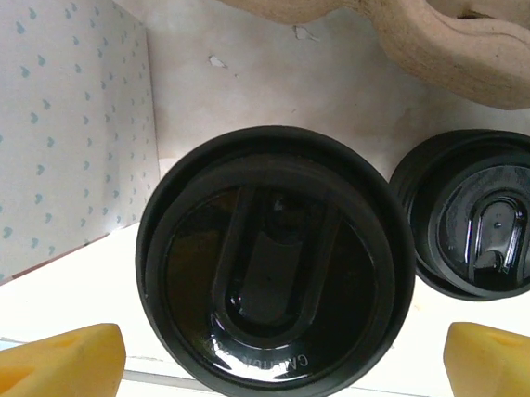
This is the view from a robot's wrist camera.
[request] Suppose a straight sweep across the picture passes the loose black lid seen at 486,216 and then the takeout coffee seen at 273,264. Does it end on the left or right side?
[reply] left
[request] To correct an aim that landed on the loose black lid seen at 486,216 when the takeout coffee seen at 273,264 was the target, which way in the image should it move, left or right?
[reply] left
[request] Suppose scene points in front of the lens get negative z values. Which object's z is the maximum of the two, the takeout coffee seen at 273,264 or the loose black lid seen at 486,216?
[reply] the takeout coffee
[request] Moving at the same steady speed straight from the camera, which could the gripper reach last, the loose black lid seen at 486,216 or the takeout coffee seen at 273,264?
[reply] the loose black lid
